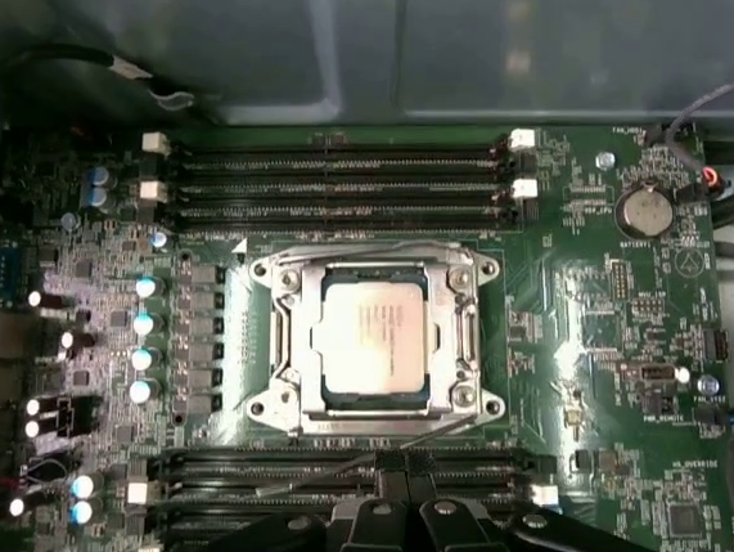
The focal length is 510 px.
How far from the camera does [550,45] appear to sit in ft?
0.541

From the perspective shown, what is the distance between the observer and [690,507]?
19.6cm

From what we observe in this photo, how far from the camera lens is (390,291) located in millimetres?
201

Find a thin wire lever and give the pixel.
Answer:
(349, 466)

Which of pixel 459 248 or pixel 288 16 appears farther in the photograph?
pixel 459 248

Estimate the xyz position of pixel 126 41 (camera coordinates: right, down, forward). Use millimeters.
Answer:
(-80, -77, 167)

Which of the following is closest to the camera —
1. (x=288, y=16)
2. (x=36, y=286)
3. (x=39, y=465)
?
(x=288, y=16)

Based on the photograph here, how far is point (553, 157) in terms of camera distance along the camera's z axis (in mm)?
216

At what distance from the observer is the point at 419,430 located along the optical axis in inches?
7.87

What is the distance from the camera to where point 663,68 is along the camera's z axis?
178mm

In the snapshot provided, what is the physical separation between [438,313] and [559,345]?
5.2cm

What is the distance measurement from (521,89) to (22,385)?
231 millimetres

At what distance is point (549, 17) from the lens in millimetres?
150

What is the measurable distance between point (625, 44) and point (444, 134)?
76 millimetres

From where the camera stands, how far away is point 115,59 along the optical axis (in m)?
0.174

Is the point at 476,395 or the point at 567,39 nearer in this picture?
the point at 567,39

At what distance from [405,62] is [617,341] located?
0.452ft

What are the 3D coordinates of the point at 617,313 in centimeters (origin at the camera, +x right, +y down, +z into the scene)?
(10.3, 1.5, 20.7)

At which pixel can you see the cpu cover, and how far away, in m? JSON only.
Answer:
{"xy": [463, 335], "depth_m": 0.201}
